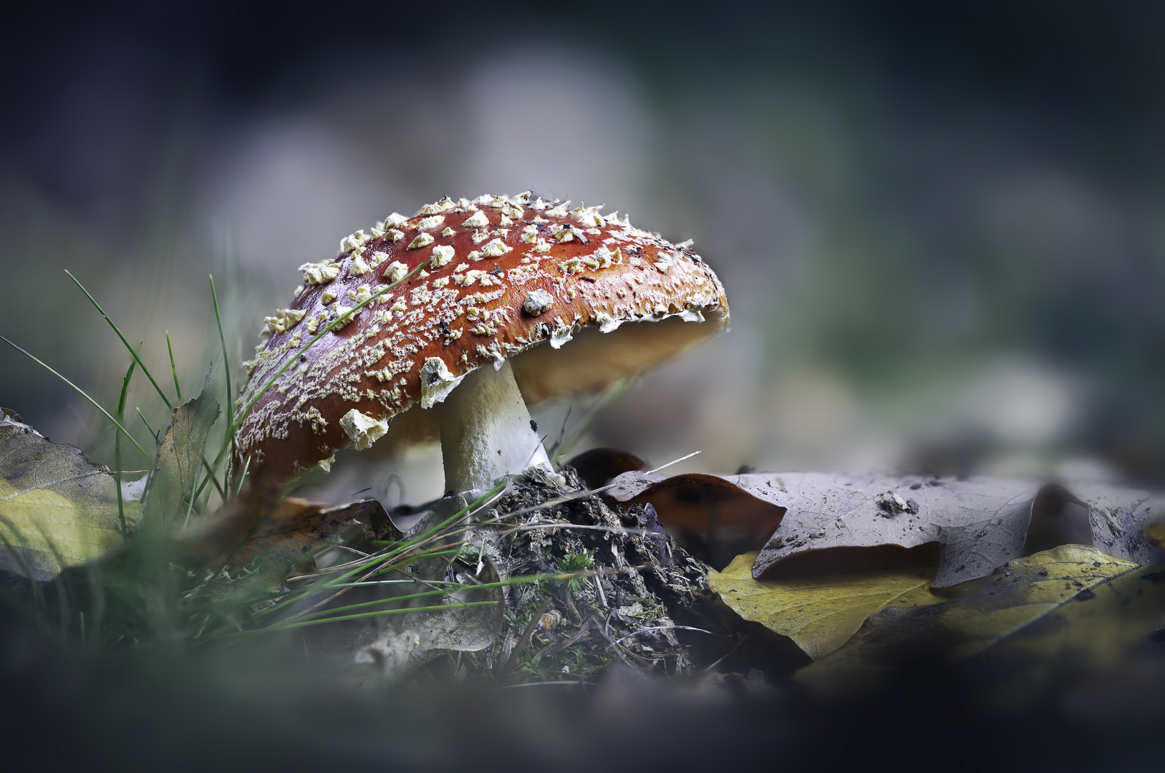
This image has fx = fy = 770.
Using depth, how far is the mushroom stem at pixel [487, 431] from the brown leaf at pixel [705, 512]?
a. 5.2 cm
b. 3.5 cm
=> a
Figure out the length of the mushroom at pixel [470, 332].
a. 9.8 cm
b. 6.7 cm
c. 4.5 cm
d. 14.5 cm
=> a
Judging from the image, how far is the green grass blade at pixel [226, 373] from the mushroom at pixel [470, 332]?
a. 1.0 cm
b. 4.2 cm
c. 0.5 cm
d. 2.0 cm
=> b
